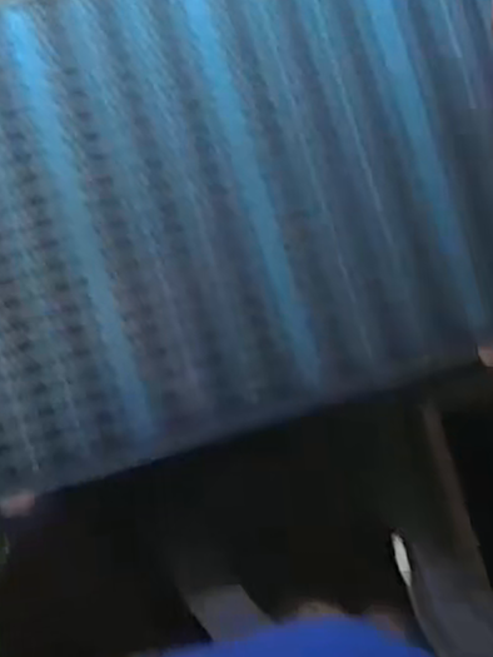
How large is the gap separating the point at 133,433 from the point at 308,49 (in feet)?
0.744

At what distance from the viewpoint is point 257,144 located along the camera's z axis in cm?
50.1

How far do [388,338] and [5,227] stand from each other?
0.213 meters

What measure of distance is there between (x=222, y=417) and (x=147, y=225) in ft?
0.363

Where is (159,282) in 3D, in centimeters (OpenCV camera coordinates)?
(-4.7, -2.5, 50.5)

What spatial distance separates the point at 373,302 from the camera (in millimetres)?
521

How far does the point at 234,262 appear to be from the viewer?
509mm

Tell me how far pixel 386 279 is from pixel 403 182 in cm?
5.3

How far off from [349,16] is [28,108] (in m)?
0.180

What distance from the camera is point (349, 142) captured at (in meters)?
0.509

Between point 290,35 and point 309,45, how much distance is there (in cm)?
1.1

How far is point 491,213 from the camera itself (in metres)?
0.531

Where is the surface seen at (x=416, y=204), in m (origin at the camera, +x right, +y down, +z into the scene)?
(0.091, -0.068, 0.522)

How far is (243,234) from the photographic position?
0.508m

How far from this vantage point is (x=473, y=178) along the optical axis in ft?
1.721

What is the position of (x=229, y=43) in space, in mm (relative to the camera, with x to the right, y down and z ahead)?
(-9, -152, 494)

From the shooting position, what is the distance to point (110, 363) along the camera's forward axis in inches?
20.03

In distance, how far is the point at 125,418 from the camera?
0.515m
